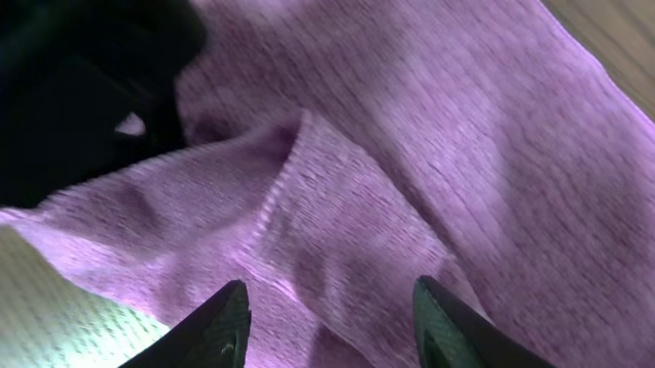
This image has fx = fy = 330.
the purple cloth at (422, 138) side relative to gripper (left/right): Right.
fingers-to-purple cloth vertical offset, gripper frame: 2.6 centimetres up.
